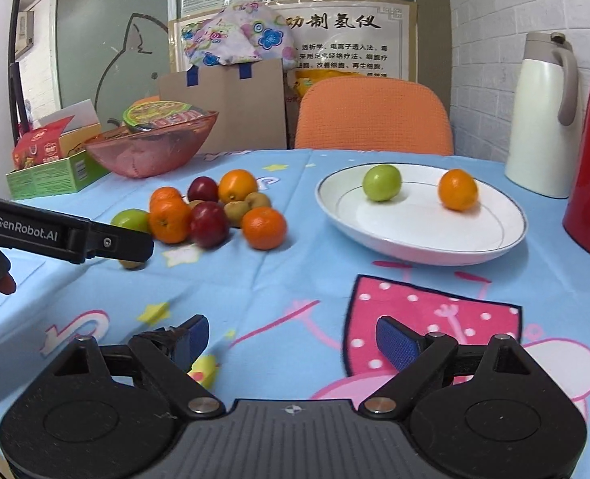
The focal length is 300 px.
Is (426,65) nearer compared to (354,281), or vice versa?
(354,281)

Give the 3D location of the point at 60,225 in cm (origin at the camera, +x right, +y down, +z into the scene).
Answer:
(-10.8, -0.7, 10.8)

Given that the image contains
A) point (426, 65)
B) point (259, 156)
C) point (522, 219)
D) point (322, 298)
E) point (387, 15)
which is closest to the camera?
point (322, 298)

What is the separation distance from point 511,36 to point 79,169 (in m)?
0.98

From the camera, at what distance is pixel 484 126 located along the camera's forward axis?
684 mm

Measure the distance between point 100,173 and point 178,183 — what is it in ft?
0.81

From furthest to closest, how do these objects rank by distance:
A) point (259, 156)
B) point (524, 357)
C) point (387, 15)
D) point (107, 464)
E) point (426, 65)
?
point (426, 65)
point (387, 15)
point (259, 156)
point (524, 357)
point (107, 464)

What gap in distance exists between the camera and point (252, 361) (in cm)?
15.1

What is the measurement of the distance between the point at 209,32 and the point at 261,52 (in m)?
0.22

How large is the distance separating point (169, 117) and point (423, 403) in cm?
53.9

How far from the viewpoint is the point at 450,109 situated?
0.95 meters

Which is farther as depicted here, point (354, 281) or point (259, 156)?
point (259, 156)

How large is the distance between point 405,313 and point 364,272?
4.9cm

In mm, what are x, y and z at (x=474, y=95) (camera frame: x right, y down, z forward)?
(547, -442, 723)

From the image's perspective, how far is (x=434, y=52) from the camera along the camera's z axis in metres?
0.86

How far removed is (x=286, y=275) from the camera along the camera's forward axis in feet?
0.71

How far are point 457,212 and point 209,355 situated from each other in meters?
0.27

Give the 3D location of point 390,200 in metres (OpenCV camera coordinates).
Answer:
(0.102, -0.041, 0.309)

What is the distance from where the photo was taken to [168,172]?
1.582ft

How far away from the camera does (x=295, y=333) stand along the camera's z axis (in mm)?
168

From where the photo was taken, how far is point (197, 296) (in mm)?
200

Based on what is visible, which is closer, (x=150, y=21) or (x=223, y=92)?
(x=223, y=92)

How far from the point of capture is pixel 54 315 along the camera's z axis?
6.97 inches
